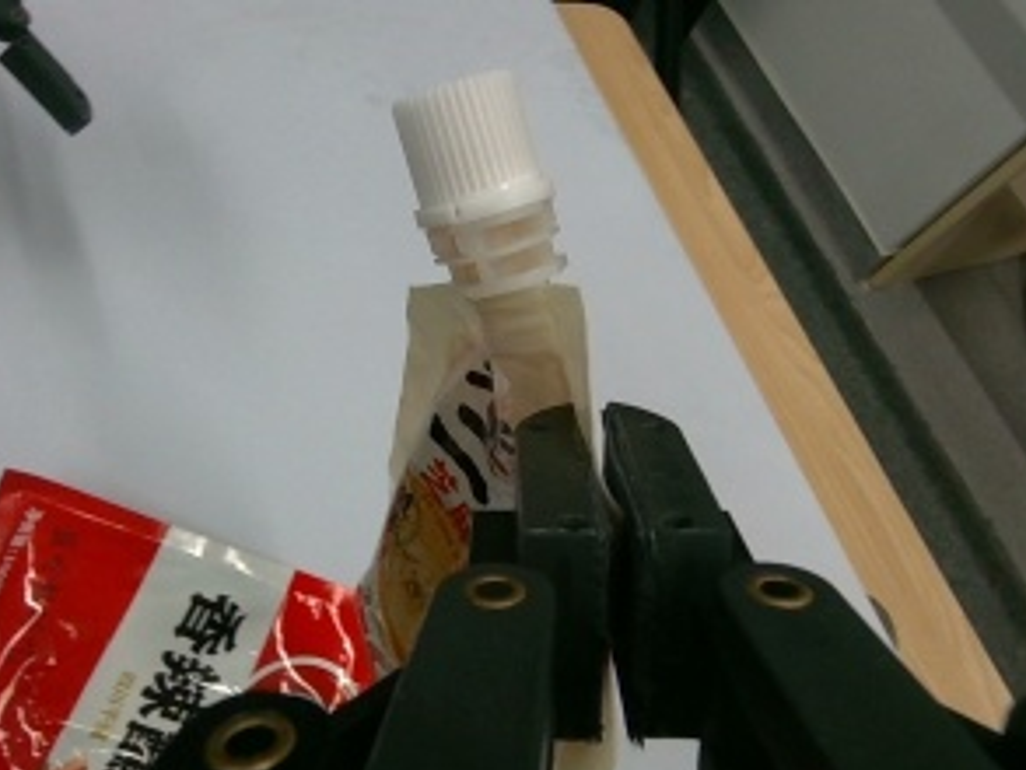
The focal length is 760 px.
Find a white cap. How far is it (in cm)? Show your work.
Pixel: (460, 127)
Edges: (454, 81), (488, 216)
Size in pixels = √((488 − 454)² + (216 − 81)²) = 139 px
True size ≈ 1.6 cm
Depth = focal length × true size / size in pixels = 760 × 1.6 / 139 = 8.7 cm
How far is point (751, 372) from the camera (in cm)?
52.7
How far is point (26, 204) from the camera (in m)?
0.39
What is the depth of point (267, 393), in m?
0.39
